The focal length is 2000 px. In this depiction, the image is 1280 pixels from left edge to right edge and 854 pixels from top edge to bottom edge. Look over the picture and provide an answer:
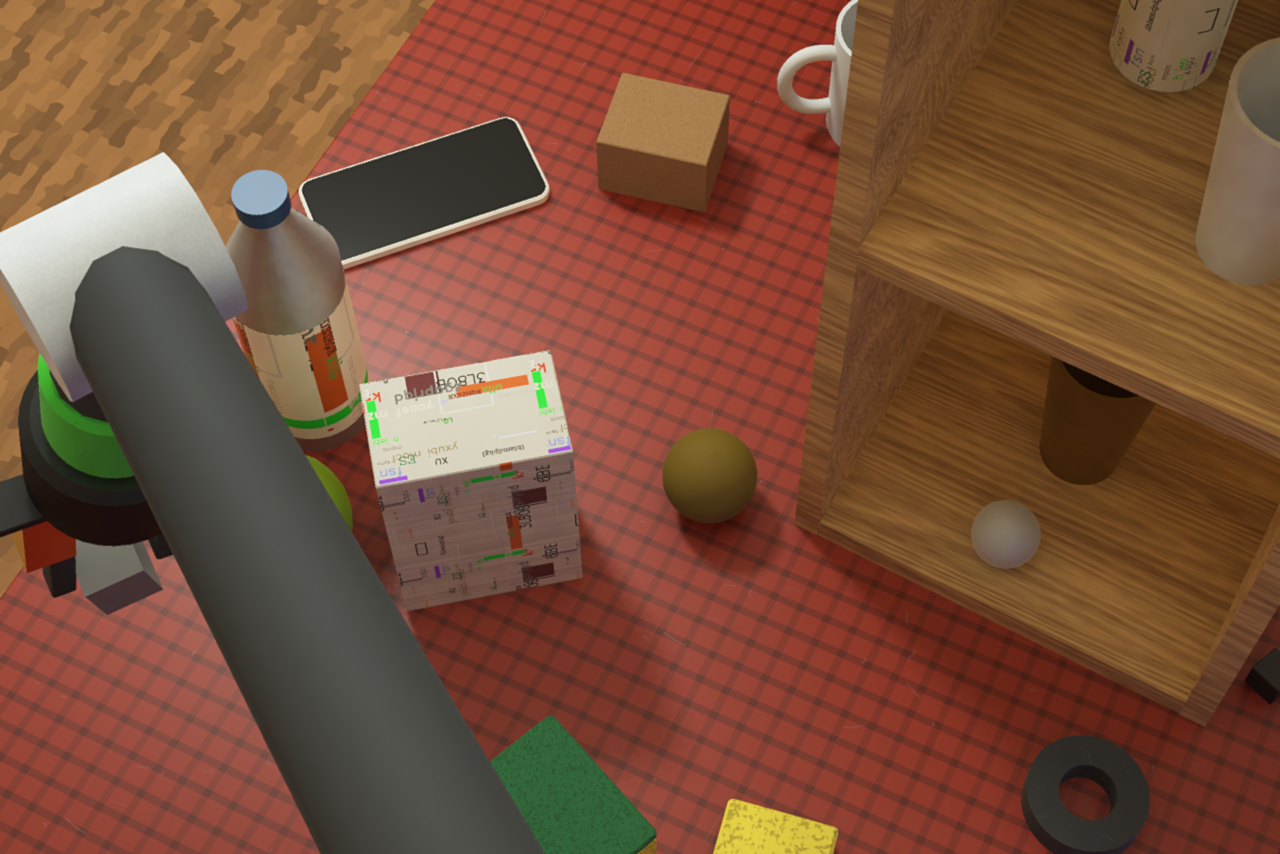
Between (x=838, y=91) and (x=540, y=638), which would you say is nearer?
(x=540, y=638)

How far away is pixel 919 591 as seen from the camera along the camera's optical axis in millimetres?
1184

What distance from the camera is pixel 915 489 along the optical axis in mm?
1202

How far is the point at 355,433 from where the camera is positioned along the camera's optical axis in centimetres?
124.0

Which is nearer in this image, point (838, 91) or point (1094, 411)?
point (1094, 411)

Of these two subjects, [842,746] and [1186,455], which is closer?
[842,746]

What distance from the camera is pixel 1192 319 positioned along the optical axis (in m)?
0.931

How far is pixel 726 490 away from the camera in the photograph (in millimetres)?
1168

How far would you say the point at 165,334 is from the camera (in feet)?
1.951

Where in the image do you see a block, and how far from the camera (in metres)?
[115,574], 0.892 metres

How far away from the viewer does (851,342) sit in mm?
1037

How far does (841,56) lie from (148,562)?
593mm

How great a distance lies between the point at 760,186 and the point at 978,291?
1.374ft

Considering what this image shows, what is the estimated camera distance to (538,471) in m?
1.072

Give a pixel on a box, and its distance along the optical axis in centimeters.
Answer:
(663, 142), 129.5 centimeters

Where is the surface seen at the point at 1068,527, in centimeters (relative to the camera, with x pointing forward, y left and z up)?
(118.8, -25.4, -6.0)

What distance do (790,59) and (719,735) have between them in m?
0.449

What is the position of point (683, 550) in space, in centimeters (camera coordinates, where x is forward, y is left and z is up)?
(120.0, -2.6, -7.4)

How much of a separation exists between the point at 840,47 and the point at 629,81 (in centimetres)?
14.1
